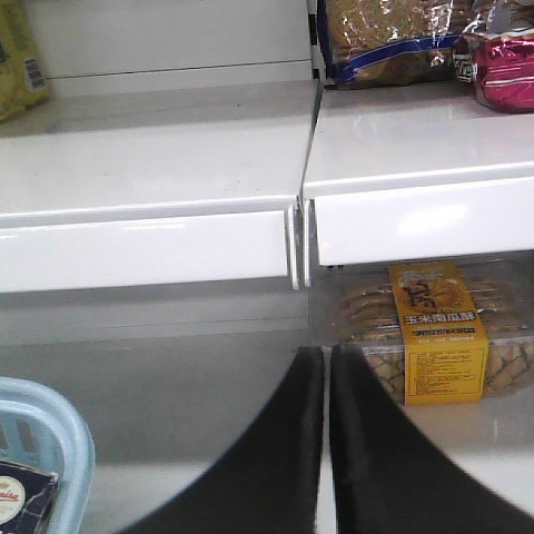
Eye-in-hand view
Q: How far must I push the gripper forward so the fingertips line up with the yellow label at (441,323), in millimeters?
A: 342 millimeters.
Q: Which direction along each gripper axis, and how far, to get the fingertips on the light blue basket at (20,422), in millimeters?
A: 171 millimeters left, 136 millimeters down, 160 millimeters forward.
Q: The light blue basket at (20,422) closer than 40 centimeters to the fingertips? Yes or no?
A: Yes.
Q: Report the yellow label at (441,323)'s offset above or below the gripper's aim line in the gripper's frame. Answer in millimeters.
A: 174 millimeters down.
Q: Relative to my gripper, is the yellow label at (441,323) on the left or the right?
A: Right.
